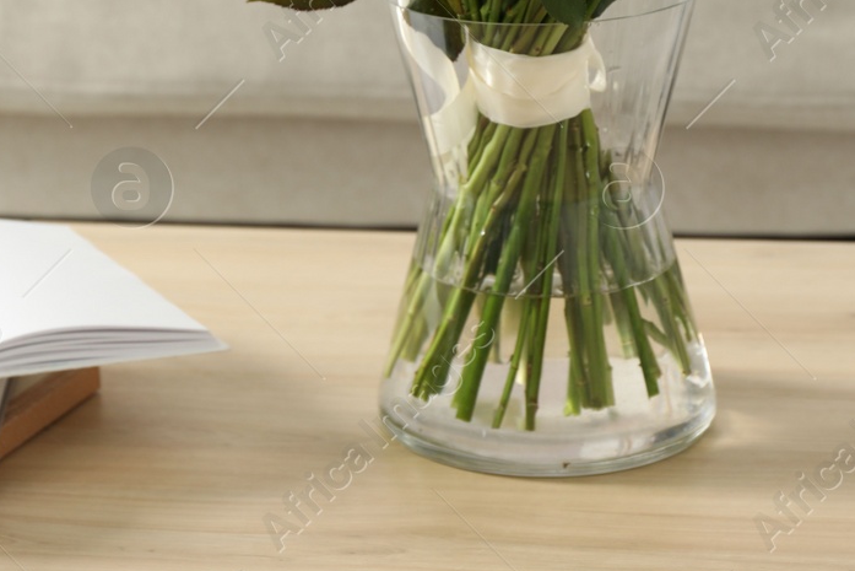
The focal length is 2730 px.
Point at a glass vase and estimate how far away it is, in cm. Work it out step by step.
Position in the image: (545, 247)
Edges: (541, 475), (553, 27)
Span in pixels = √((553 − 541)² + (475 − 27)²) = 448 px
Physical span ≈ 18.4 cm
Distance = focal length × physical span / span in pixels = 2730 × 18.4 / 448 = 112.1 cm
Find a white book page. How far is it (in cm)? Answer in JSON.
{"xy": [4, 284], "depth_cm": 119.5}
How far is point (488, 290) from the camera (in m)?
1.12
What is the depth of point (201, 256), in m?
1.36
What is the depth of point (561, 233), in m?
1.12
